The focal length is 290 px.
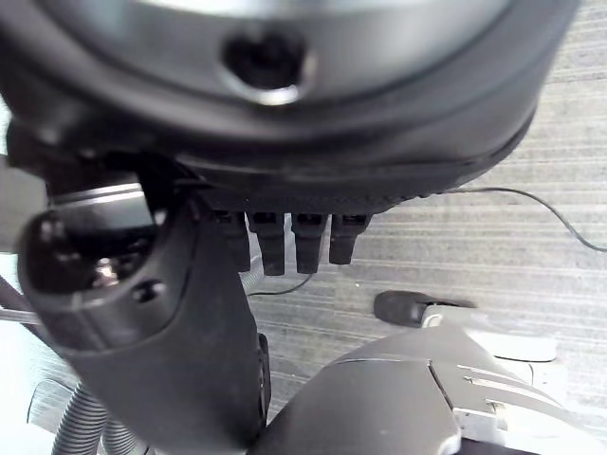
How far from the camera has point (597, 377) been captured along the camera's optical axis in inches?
19.72

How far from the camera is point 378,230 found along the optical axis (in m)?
0.601

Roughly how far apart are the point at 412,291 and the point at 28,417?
1243mm

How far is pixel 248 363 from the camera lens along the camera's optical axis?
7.6 centimetres

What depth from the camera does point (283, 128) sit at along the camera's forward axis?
4.7cm

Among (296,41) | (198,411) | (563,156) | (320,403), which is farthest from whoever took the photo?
(563,156)

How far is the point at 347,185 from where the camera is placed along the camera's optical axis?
6.1 centimetres

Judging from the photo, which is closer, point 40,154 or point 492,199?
point 40,154

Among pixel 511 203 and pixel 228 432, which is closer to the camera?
pixel 228 432

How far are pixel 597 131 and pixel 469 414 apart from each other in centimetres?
65.9

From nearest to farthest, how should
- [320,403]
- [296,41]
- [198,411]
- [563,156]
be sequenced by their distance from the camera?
[296,41] → [198,411] → [320,403] → [563,156]

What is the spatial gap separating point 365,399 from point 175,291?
71 millimetres

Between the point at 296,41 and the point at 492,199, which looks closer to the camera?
the point at 296,41

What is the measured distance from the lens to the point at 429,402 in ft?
0.271

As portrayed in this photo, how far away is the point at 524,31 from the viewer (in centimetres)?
4.3

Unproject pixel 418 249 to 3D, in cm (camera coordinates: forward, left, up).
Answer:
(58.0, -23.4, -2.5)

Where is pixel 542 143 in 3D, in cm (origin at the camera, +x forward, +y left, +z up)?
(52.3, -43.6, 17.1)

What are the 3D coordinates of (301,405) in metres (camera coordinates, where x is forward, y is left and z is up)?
(0.096, 0.001, -0.056)

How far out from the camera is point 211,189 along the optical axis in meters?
0.068

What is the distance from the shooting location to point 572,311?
20.22 inches

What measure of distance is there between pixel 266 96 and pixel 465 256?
0.611 meters

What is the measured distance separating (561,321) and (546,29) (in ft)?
2.194

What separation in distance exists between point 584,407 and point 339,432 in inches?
27.91
